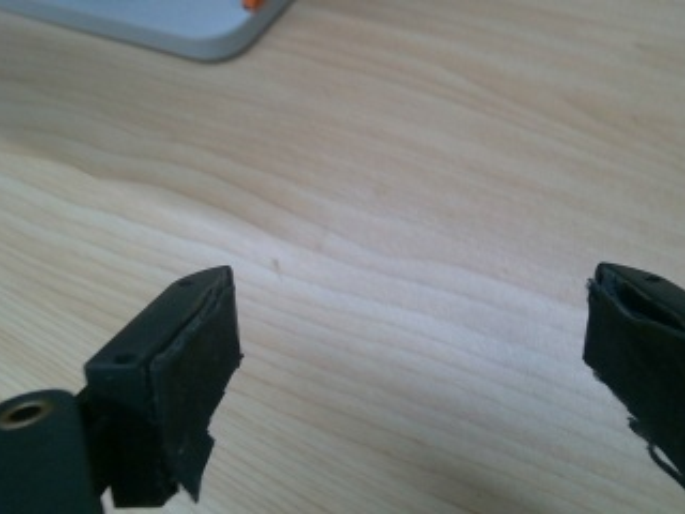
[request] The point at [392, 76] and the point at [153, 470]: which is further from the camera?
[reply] the point at [392, 76]
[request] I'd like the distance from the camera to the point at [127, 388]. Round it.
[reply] roughly 7 cm
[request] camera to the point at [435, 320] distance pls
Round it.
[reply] roughly 16 cm
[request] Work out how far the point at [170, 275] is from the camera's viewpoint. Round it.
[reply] roughly 18 cm
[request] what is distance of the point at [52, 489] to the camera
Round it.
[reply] roughly 5 cm
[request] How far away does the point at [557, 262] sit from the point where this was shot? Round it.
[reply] roughly 17 cm
